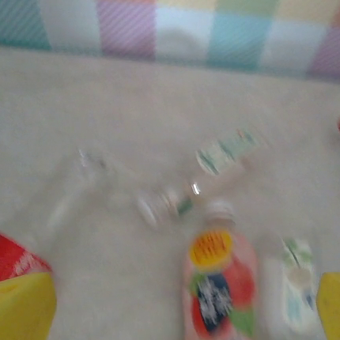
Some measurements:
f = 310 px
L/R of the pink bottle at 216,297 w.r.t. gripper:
right
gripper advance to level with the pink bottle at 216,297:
11.7 centimeters
